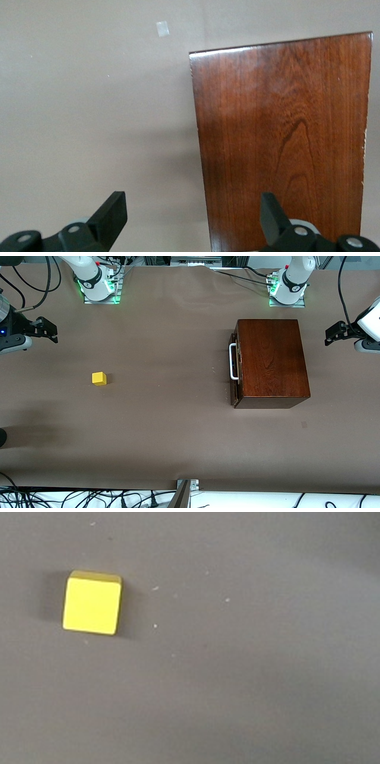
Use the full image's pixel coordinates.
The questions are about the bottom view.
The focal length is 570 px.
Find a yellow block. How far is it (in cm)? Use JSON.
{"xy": [94, 605], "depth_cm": 52.6}
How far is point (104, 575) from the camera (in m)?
0.564
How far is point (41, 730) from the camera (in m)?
0.602
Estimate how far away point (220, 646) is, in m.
0.582
